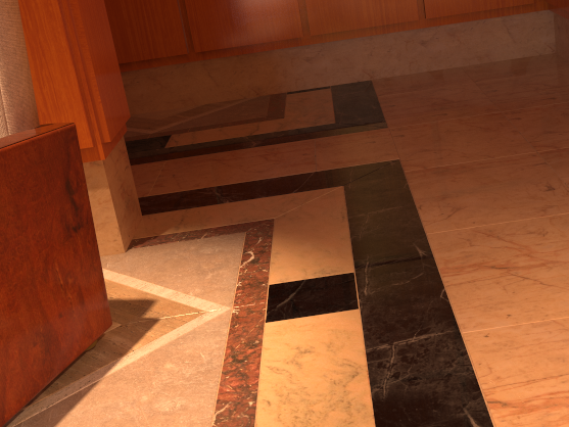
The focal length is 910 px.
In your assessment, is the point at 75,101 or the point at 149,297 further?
the point at 75,101

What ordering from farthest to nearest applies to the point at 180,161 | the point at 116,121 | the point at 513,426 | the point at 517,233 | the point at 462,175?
1. the point at 180,161
2. the point at 462,175
3. the point at 116,121
4. the point at 517,233
5. the point at 513,426

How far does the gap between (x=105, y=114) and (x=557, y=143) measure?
1656 mm

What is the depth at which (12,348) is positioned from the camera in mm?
2013

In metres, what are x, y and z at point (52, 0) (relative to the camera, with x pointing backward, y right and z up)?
(-2.70, -0.67, 0.62)

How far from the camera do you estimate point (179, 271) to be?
2.77 meters

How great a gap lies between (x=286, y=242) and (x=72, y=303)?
32.3 inches

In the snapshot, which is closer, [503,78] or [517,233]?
[517,233]

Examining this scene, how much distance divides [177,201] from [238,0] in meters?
1.77

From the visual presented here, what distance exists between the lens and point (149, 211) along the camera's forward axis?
3370 mm

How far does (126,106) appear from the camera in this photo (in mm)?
3151

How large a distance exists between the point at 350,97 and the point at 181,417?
294cm

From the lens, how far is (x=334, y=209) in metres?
3.06

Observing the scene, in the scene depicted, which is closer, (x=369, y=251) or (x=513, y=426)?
(x=513, y=426)

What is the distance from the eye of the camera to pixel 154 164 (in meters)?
3.99

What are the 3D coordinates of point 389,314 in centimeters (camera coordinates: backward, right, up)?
(-225, 26, -25)

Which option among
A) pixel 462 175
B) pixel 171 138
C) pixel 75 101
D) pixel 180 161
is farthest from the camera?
pixel 171 138

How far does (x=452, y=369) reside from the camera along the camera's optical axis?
1949 mm

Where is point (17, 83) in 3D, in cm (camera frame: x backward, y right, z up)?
(-219, -62, 31)

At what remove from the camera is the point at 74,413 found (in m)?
2.06

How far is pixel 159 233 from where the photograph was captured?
10.3 ft

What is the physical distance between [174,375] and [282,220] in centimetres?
100

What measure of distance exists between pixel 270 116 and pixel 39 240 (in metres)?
2.52
